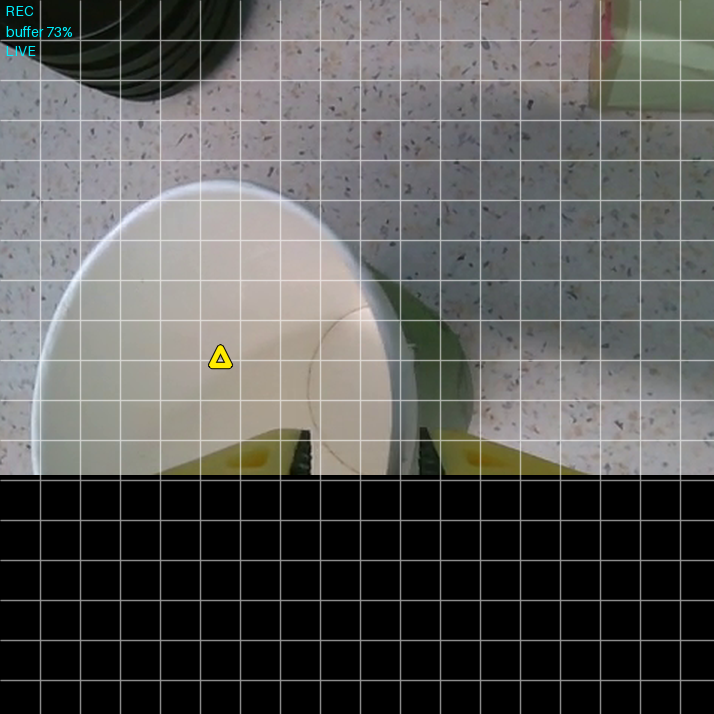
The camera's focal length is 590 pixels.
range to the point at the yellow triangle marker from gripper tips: 3.2 inches.
